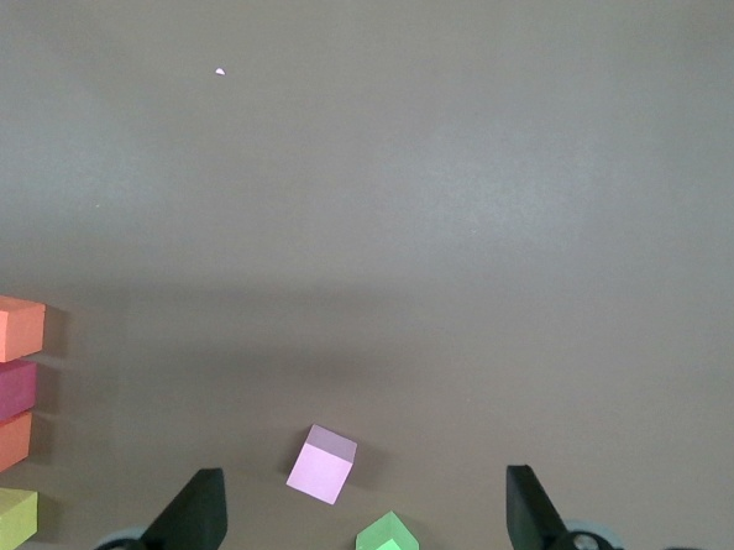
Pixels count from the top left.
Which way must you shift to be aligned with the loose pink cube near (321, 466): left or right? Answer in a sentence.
I'm going with left.
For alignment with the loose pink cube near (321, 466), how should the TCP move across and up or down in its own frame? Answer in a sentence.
Move the gripper 3.0 inches to the left and 7.4 inches down.
